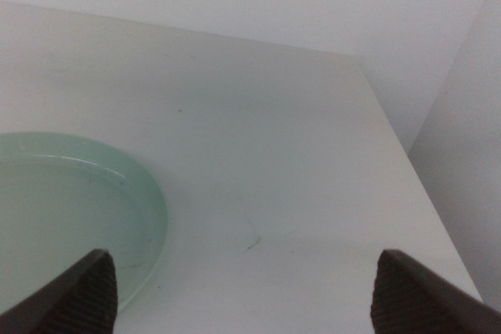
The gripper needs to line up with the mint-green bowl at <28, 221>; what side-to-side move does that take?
Seen from the wrist camera, the mint-green bowl at <28, 221> is offset from the fingertips by 5.4 inches left.
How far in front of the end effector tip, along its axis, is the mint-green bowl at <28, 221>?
Counting only the direction the gripper points, the mint-green bowl at <28, 221> is ahead of the jaw tips by 6.1 inches.
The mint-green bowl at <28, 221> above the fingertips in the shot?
Yes.
